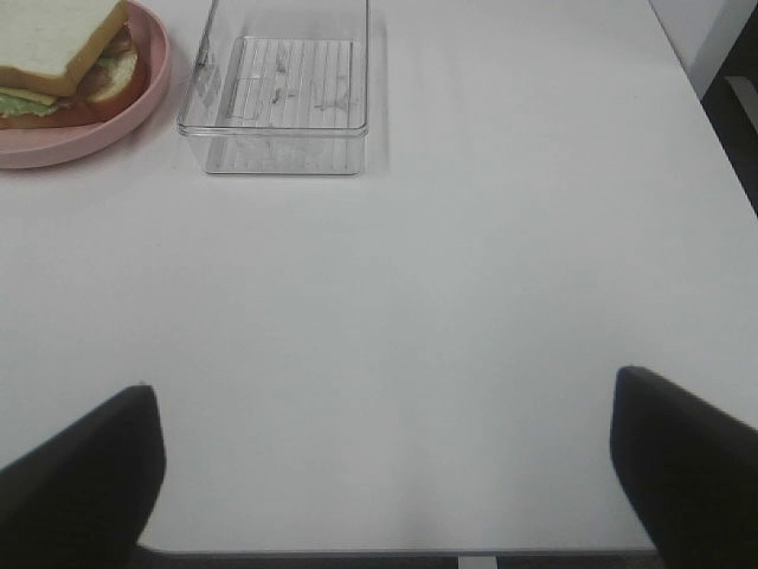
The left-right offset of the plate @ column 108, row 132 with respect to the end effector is 19.4cm left.
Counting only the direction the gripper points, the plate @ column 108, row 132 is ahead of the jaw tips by 35.2cm.
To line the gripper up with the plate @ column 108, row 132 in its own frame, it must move 0.5cm up.
